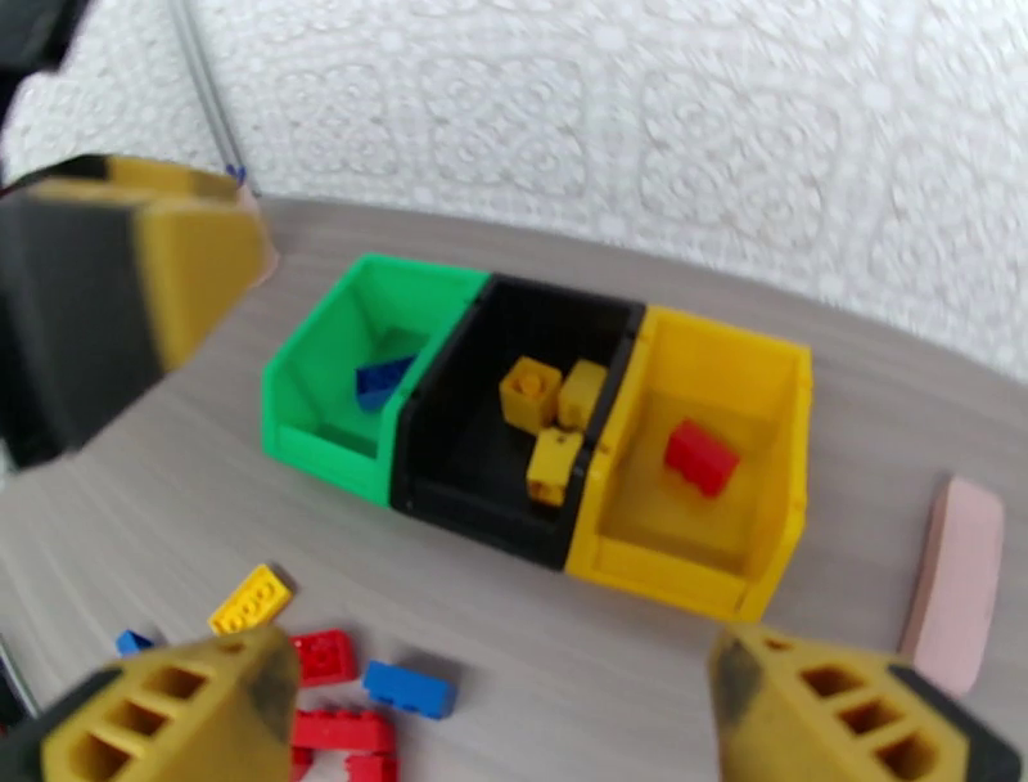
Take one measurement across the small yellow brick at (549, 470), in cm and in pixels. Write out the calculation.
Actual size: about 4.8 cm
Opposite edges: (539, 502), (562, 432)
Apparent size = sqrt((562 - 539)^2 + (502 - 432)^2) = 74 px
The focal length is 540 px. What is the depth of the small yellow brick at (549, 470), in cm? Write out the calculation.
Depth = focal length * actual size / apparent size = 540 * 4.8 / 74 = 35.0 cm
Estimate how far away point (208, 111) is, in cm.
62.8
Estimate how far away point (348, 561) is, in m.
0.35
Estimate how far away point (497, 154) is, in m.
0.54
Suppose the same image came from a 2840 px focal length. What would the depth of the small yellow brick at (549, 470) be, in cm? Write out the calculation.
Depth = focal length * actual size / apparent size = 2840 * 4.8 / 74 = 184.2 cm
